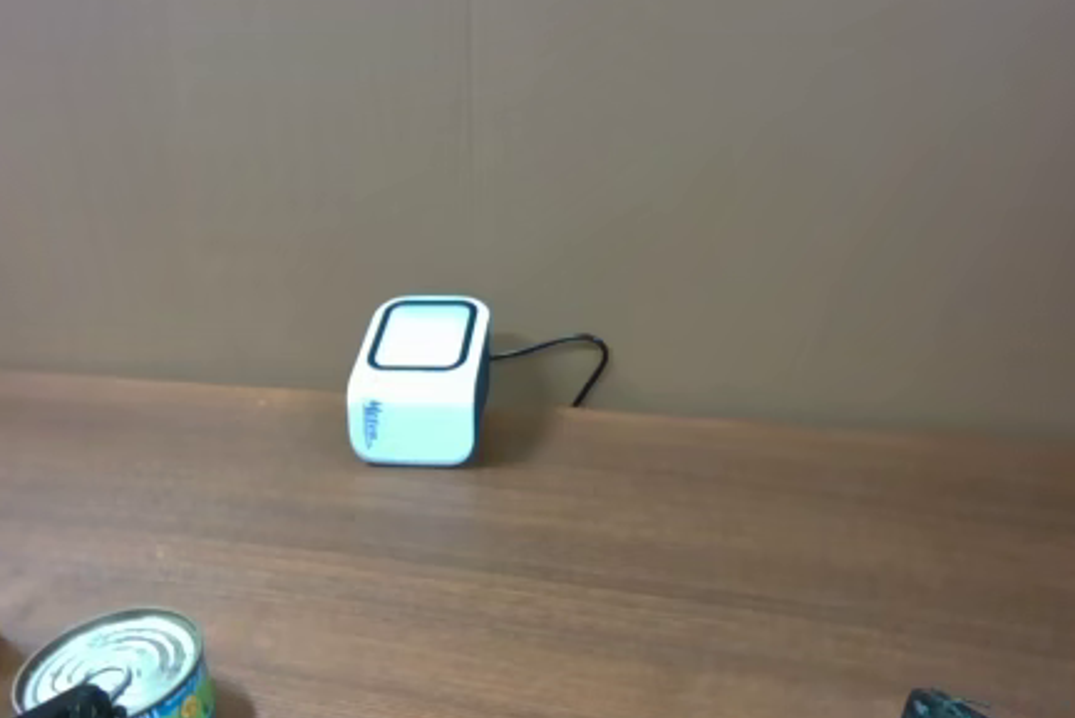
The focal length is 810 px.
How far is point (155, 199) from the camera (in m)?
0.680
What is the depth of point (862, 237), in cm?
55.4
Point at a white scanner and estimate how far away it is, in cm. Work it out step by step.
Position in the image: (418, 381)
Edges: (351, 381), (487, 381)
Size in pixels = 487 - 351 = 136 px
Physical size ≈ 9.4 cm
Depth = focal length * physical size / size in pixels = 810 * 9.4 / 136 = 56.0 cm
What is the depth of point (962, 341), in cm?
56.6
